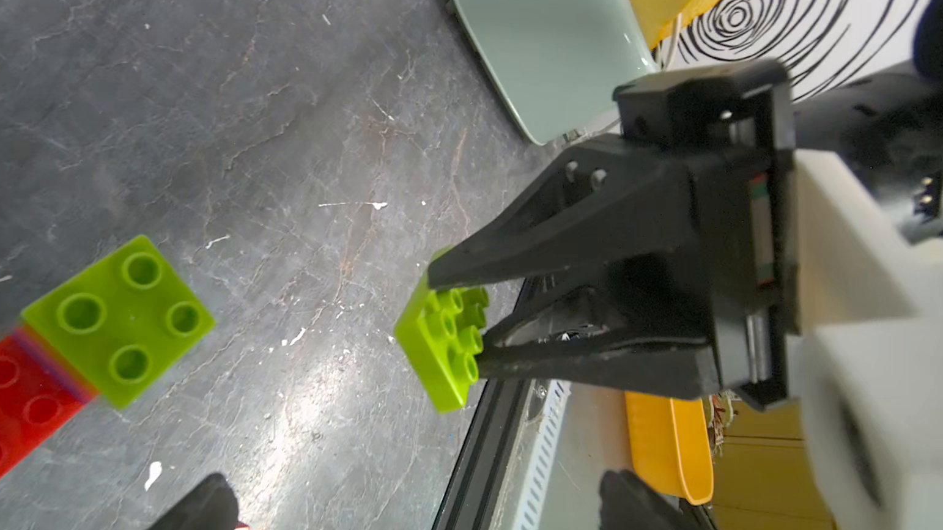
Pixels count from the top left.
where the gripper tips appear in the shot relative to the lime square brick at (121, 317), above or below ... below
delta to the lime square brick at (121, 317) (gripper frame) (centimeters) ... left 7.8 / up 2.6 / forward 2.7
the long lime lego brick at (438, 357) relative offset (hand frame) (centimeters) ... right 0.6 / up 0.4 / forward 3.8
